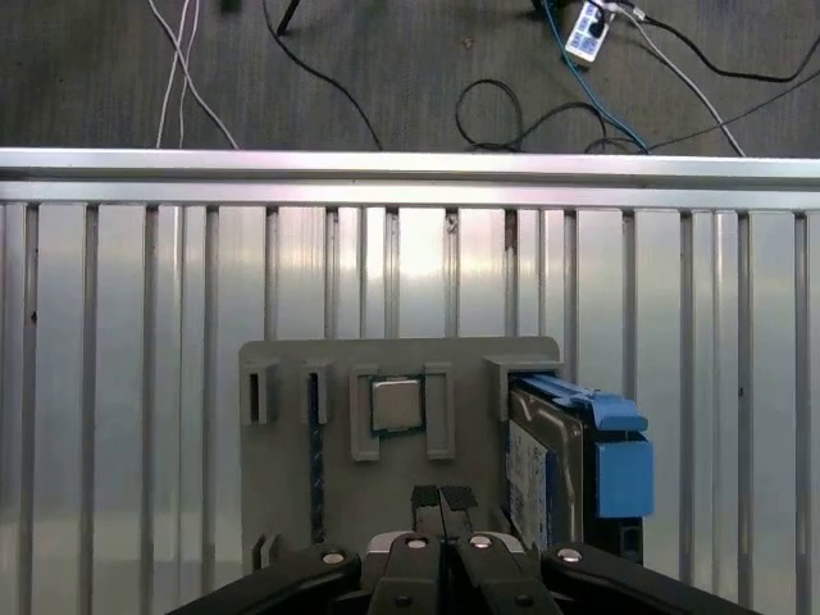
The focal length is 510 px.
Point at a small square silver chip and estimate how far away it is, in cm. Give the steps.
Position in the image: (396, 404)
Endpoints: (397, 378), (397, 432)
Apparent size = 432 - 378 = 54 px
True size ≈ 3.4 cm
Depth = focal length × true size / apparent size = 510 × 3.4 / 54 = 32.1 cm
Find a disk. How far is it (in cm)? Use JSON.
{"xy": [538, 467], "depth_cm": 23.6}
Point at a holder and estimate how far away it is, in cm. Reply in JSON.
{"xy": [296, 513], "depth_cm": 32.5}
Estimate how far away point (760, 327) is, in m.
0.343
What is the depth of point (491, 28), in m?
1.196
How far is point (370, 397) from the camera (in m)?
0.320
